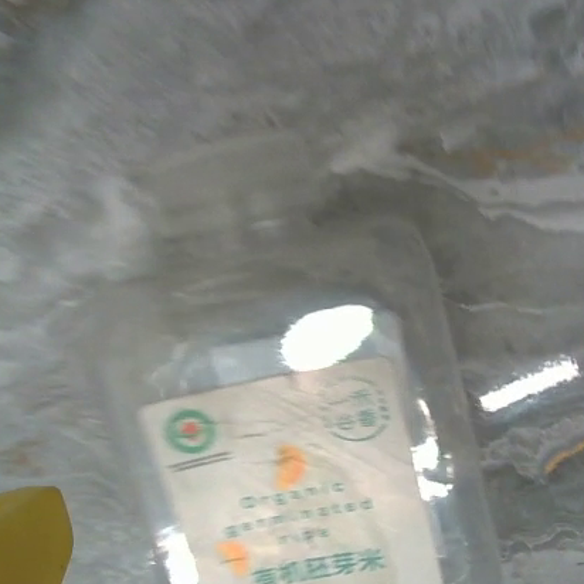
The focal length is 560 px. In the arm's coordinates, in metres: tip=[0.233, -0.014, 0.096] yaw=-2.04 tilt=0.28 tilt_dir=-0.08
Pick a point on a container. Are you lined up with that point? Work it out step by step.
Container: at (305, 496)
Spot straight below the gripper: (356, 424)
Offset right in the image: about -0.012 m
Offset up in the image: about -0.018 m
Image right, in the arm's axes = (cos(yaw), sin(yaw)) = (cos(-2.04), sin(-2.04)) = (-0.452, -0.892)
Image up, in the arm's axes = (-sin(yaw), cos(yaw)) = (0.892, -0.452)
Move = offset right * image right + offset up * image up = -0.012 * (-0.452, -0.892) + (-0.018) * (0.892, -0.452) = (-0.011, 0.019) m
Goal = tip + move = (0.233, -0.014) + (-0.011, 0.019) = (0.222, 0.005) m
Distance to move = sqrt((-0.011)^2 + 0.019^2) = 0.022 m
Lined up (within 0.02 m)? 0.022 >= 0.02, so no
